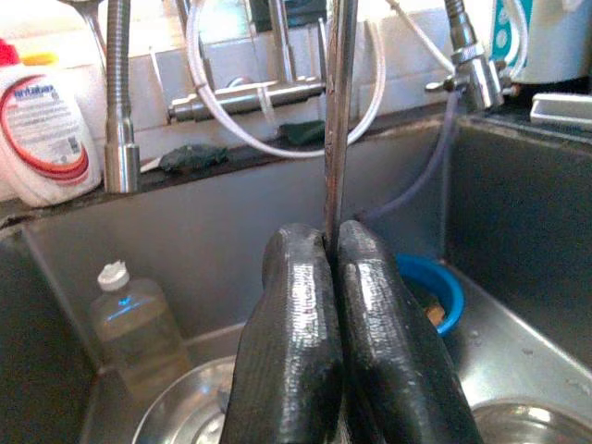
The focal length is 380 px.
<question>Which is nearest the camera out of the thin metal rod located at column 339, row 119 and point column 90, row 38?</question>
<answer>The thin metal rod located at column 339, row 119 is closer.</answer>
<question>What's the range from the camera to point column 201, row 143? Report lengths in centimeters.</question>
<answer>Around 44 centimeters.</answer>
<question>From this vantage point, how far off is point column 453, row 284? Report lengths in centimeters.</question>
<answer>Somewhere near 44 centimeters.</answer>
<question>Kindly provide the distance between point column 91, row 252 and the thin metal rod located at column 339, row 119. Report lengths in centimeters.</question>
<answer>It's about 40 centimeters.</answer>
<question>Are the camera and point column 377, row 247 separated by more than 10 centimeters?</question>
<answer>no</answer>
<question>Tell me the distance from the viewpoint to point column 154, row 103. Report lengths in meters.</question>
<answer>I'd estimate 0.41 meters.</answer>
